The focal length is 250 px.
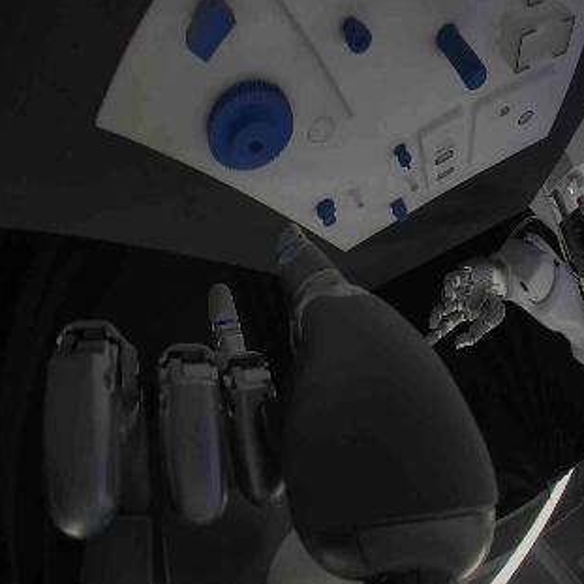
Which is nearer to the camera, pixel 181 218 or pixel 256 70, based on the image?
pixel 256 70

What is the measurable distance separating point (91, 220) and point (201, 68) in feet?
0.463

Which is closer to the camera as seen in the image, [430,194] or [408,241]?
[430,194]

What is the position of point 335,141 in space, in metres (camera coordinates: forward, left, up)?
(0.210, -0.038, 0.107)

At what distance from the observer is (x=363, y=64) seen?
5.33 inches

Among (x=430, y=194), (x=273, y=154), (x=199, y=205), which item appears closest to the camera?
(x=273, y=154)

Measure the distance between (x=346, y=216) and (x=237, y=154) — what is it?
0.205 metres

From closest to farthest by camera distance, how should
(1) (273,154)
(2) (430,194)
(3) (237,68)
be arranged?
1. (3) (237,68)
2. (1) (273,154)
3. (2) (430,194)

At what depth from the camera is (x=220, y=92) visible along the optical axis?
140 millimetres

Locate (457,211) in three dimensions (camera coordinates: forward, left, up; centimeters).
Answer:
(43.2, -32.3, 13.4)

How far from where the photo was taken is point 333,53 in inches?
4.92

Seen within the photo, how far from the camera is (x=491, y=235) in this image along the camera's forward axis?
3.587 feet

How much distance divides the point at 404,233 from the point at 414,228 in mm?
20

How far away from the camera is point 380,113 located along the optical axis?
17.6 centimetres

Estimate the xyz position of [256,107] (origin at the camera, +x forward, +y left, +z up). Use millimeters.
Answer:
(145, 22, 93)

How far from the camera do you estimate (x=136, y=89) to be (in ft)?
0.374

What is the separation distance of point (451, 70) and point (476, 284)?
31.6 cm

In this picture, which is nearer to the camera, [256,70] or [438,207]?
[256,70]

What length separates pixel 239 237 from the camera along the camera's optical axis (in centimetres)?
29.4

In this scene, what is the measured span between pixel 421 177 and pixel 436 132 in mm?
86

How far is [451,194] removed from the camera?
1.190 ft

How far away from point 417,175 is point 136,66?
1.001 ft

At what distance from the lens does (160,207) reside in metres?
0.205
